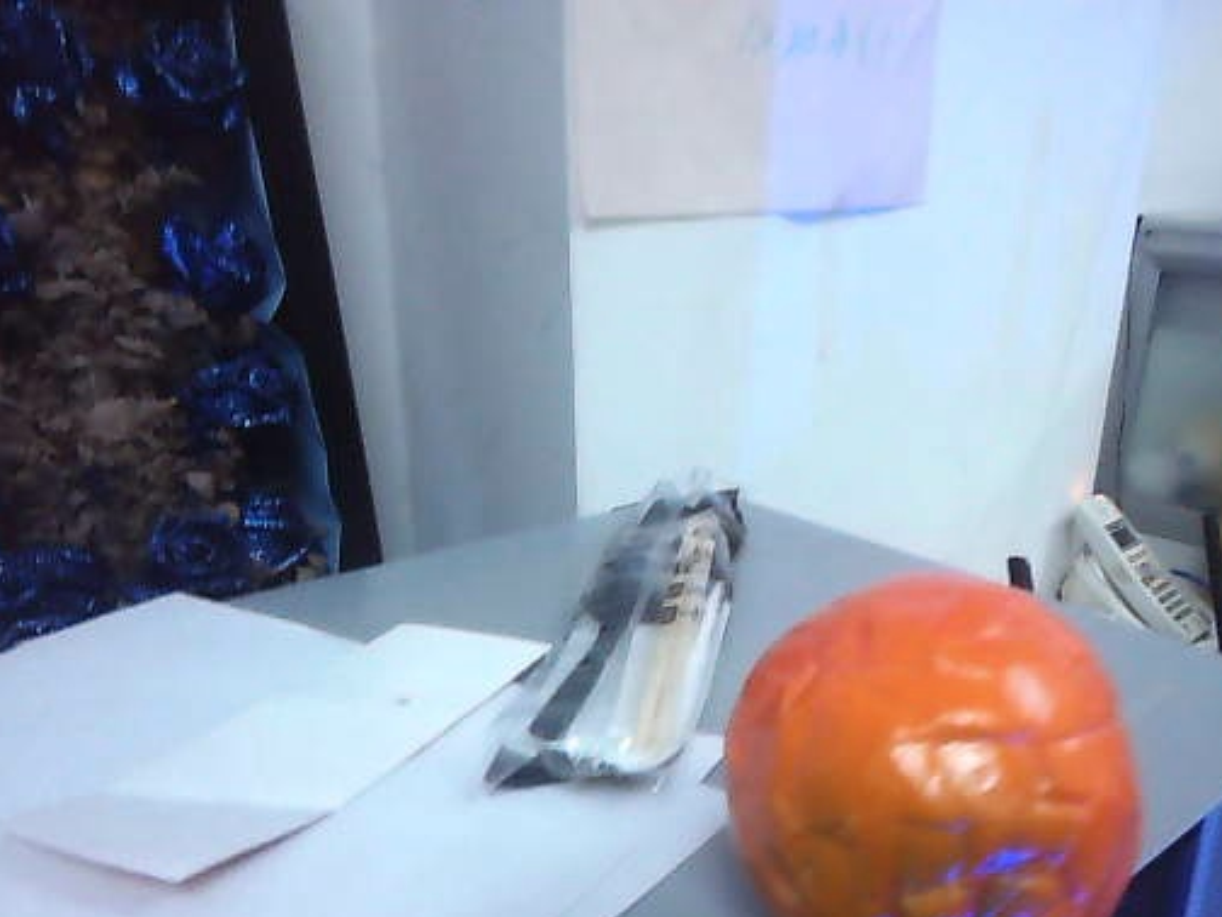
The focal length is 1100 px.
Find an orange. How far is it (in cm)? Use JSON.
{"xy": [934, 794], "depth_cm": 17.3}
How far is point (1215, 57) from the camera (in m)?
1.211
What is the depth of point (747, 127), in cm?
61.9
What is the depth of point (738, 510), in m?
0.451
